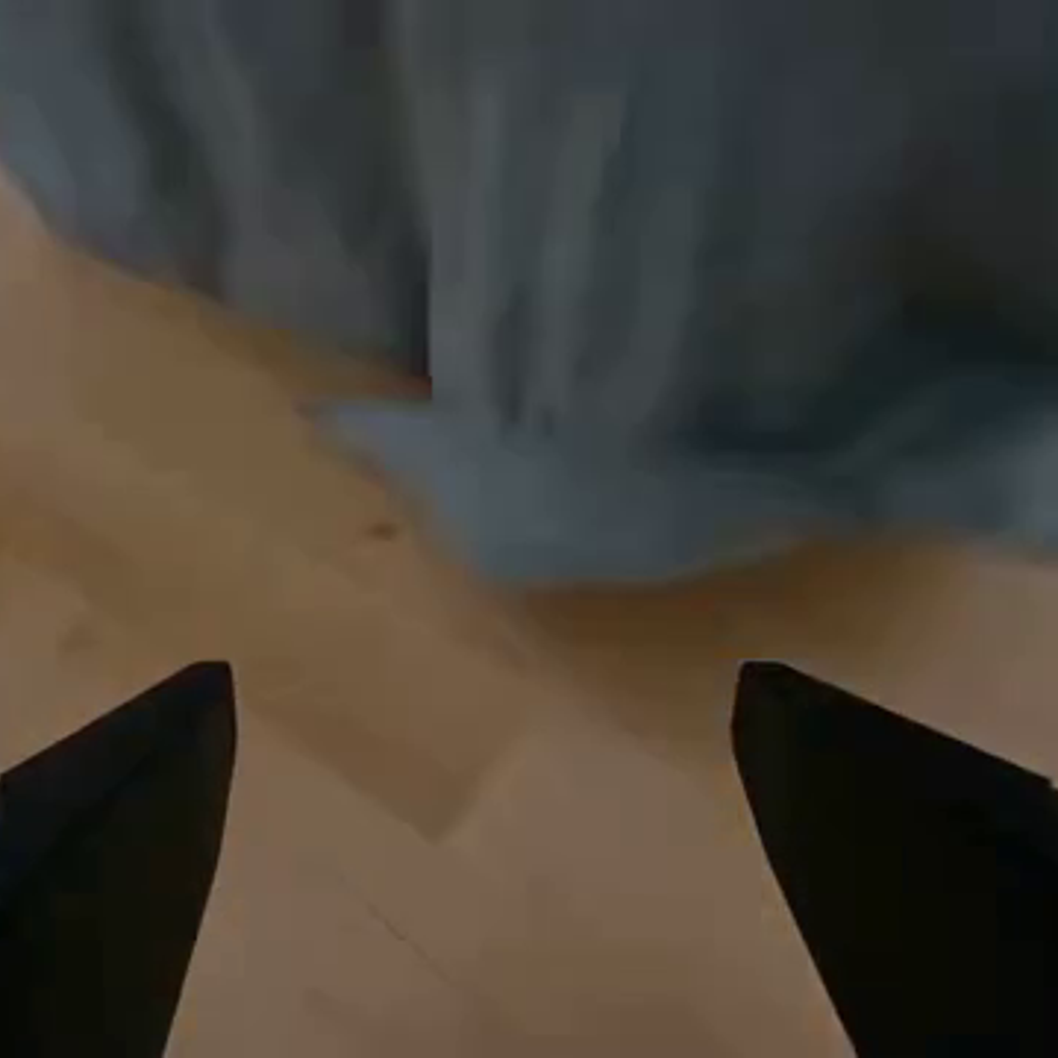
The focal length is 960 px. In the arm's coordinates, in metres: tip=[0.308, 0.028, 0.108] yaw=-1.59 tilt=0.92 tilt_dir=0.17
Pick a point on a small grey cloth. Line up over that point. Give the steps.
Small grey cloth: at (759, 245)
Spot straight below the gripper: (566, 885)
Gap right in the picture ~ 0.054 m
Gap up in the picture ~ 0.108 m
Picture right, in the arm's axes = (cos(yaw), sin(yaw)) = (cos(-1.59), sin(-1.59)) = (-0.019, -1.000)
Picture up, in the arm's axes = (-sin(yaw), cos(yaw)) = (1.000, -0.019)
Move = gap right * picture right + gap up * picture up = 0.054 * (-0.019, -1.000) + 0.108 * (1.000, -0.019) = (0.107, -0.056) m
New position = tip + move = (0.308, 0.028) + (0.107, -0.056) = (0.415, -0.028) m
Distance to move = sqrt(0.107**2 + (-0.056)**2) = 0.121 m
Lined up before moving (within 0.02 m)? 0.121 >= 0.02, so no
